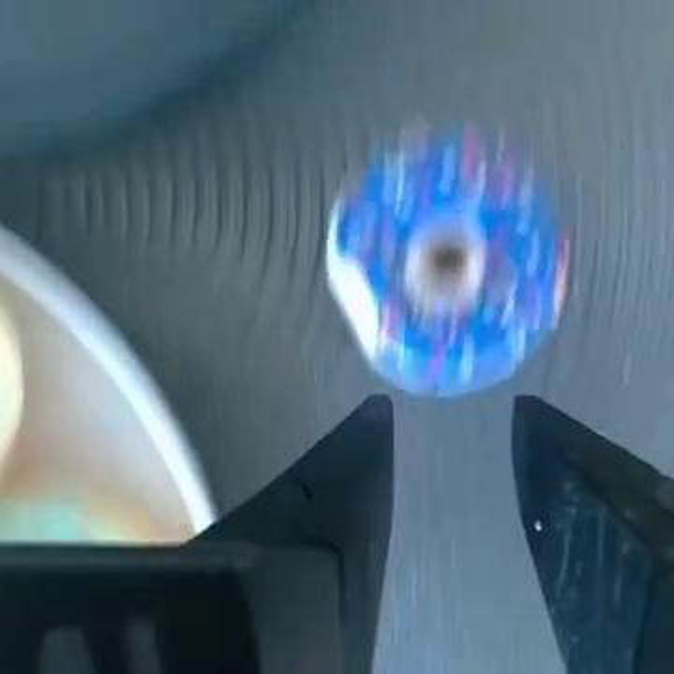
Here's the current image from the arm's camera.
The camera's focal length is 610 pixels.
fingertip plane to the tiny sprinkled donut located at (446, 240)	0.028 m
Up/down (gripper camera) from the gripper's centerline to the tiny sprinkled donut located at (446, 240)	up
